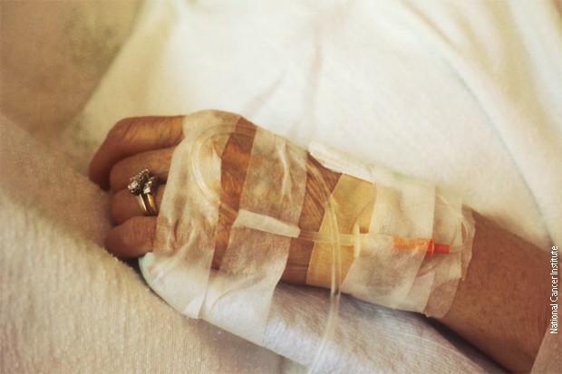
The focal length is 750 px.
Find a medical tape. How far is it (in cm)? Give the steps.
Position in the image: (257, 237)
Endpoints: (232, 331), (285, 141)
Span in pixels = sqrt((285 - 232)**2 + (331 - 141)**2) = 197 px
Physical span ~ 10.3 cm
Distance = focal length * physical span / span in pixels = 750 * 10.3 / 197 = 39.2 cm
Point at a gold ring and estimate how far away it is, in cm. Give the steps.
Position in the image: (145, 191)
Endpoints: (140, 172), (151, 215)
Span in pixels = sqrt((151 - 140)**2 + (215 - 172)**2) = 44 px
Physical span ~ 2.3 cm
Distance = focal length * physical span / span in pixels = 750 * 2.3 / 44 = 39.2 cm
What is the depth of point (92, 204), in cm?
41.3
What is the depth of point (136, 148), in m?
0.423
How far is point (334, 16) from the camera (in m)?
0.497
